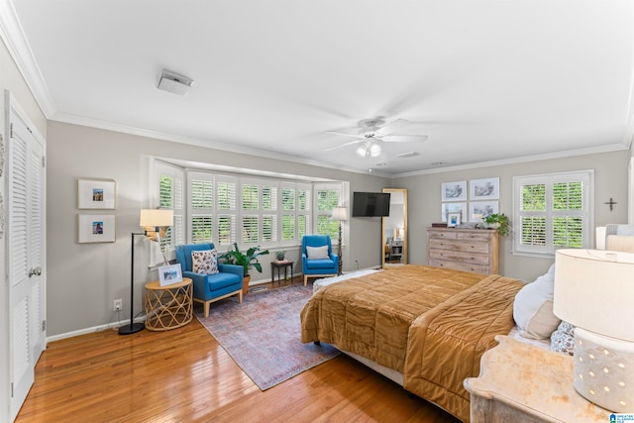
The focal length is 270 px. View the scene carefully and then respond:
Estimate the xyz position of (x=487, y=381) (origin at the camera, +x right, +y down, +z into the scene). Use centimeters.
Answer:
(74, 74, 117)

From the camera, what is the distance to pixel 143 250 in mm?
3602

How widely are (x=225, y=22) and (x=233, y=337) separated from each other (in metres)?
3.01

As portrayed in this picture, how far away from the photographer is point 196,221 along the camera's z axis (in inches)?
186

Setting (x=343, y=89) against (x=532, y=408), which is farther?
(x=343, y=89)

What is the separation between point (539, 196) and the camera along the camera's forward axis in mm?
4977

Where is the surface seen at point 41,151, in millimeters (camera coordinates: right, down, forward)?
(-2753, -603, 2711)

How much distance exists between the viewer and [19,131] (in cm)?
203

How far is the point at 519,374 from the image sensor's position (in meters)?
1.21

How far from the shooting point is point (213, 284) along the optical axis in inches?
149

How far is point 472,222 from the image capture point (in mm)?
5797

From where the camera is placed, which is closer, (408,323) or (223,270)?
(408,323)

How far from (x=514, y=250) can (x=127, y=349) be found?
629 cm

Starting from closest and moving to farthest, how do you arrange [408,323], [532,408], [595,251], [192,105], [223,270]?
[532,408] → [595,251] → [408,323] → [192,105] → [223,270]

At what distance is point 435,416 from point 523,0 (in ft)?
8.66

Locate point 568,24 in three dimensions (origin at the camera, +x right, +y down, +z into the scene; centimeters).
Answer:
(146, -109, 158)

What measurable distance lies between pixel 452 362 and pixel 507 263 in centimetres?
451

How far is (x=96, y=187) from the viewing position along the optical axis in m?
3.23

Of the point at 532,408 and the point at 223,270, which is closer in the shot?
the point at 532,408

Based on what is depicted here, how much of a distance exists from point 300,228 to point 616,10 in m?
5.40

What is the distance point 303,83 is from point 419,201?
522 centimetres

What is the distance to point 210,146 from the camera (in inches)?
165

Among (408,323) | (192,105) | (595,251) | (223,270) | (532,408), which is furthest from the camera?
(223,270)
